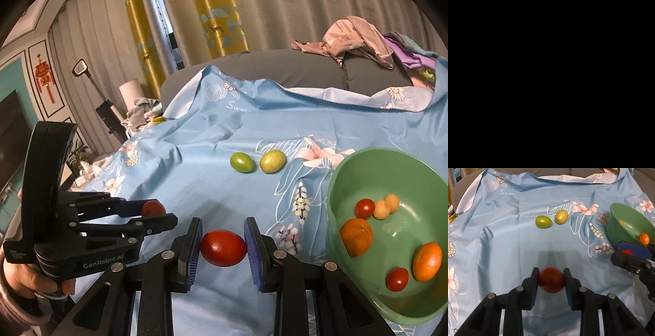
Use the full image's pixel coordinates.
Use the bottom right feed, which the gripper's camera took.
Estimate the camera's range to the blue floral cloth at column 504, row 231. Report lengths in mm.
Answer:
Roughly 246 millimetres.
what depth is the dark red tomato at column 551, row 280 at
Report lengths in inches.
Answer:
Looks like 3.9 inches.
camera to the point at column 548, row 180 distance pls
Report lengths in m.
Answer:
0.411 metres.
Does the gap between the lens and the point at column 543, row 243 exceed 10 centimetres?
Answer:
Yes.
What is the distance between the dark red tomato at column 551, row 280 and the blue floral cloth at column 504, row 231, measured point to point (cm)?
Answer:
Close to 21.5 centimetres.
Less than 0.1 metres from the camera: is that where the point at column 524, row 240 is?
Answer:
No.
